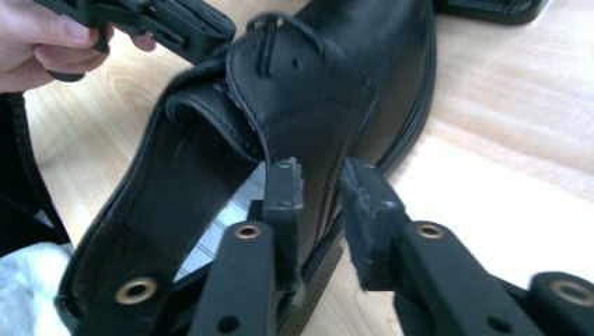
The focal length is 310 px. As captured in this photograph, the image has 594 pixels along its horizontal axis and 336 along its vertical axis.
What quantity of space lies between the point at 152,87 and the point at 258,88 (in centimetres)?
25.4

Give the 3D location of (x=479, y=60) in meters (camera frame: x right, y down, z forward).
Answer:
(0.117, -0.068, 0.193)

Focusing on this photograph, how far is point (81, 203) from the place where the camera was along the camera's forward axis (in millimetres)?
276

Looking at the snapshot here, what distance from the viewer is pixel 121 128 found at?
307 mm

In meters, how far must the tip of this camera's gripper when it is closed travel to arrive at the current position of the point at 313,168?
0.009

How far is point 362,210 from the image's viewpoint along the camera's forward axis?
8.2cm

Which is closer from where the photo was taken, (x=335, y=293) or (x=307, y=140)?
(x=307, y=140)

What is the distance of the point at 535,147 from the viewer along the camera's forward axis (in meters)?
0.16

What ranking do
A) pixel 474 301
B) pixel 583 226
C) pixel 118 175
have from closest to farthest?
pixel 474 301
pixel 583 226
pixel 118 175

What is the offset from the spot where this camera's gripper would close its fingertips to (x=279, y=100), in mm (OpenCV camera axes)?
(-15, -32, 0)

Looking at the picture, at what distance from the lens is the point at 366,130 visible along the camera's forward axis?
15.0 centimetres

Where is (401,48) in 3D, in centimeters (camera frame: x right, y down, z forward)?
(5.8, -6.6, 16.7)

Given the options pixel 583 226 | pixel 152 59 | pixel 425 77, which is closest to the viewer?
pixel 583 226

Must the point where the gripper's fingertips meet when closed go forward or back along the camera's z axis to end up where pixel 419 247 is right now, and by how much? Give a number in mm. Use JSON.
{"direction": "back", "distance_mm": 47}

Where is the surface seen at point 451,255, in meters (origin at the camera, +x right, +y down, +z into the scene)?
(0.032, 0.018, 0.063)

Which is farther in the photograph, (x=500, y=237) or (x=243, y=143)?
(x=500, y=237)

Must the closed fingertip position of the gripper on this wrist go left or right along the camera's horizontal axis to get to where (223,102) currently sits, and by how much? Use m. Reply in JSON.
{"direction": "left", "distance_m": 0.032}

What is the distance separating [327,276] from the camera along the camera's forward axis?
0.16 metres

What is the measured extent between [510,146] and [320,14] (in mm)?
123

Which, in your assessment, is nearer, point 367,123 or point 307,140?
point 307,140

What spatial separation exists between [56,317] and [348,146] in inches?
9.82

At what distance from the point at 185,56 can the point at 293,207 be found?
0.458 feet

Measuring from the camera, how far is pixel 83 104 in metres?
0.36

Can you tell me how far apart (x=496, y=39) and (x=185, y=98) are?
0.20 meters

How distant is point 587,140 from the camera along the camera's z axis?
0.496 feet

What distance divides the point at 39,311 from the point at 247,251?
0.27 metres

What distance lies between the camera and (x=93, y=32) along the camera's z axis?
0.16 m
